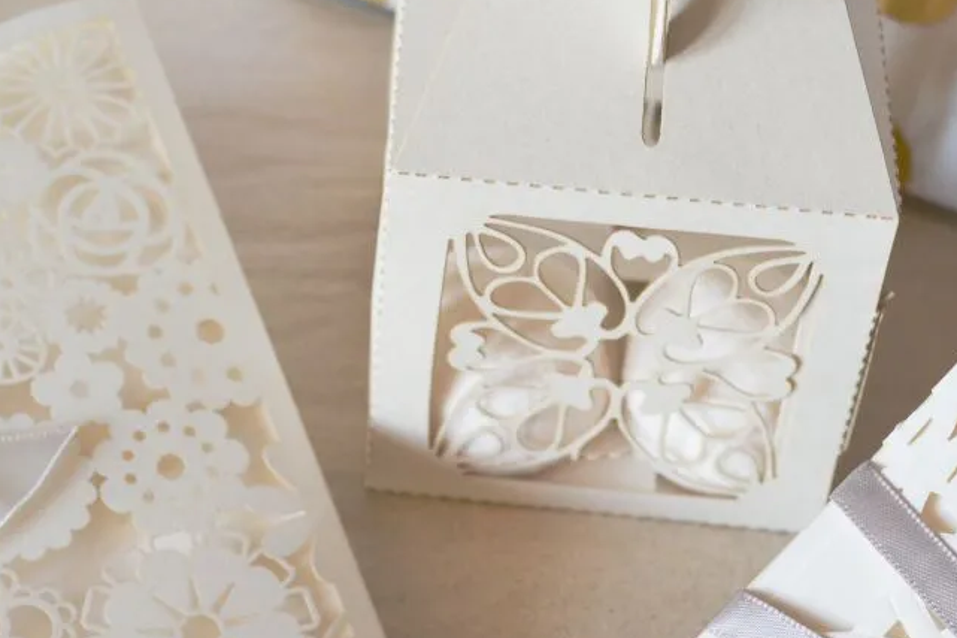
- straight-line distance the butterfly cutout on box near (620,353) to the folded paper flap near (588,67): 0.04 metres
- est. length of the butterfly cutout on box near (620,353): 0.04 metres
